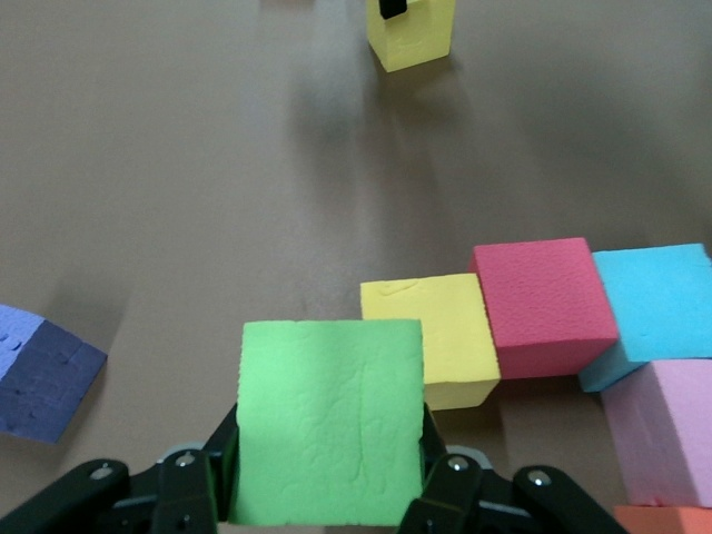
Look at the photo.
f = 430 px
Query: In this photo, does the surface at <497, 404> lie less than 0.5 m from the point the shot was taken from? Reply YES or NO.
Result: YES
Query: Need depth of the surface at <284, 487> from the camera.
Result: roughly 0.123 m
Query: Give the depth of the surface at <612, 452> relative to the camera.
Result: roughly 0.236 m
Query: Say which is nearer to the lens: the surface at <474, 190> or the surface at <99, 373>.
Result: the surface at <99, 373>
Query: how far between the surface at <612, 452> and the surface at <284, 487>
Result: roughly 0.200 m
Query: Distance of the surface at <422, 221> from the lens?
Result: roughly 0.322 m
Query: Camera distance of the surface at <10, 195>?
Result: roughly 0.368 m
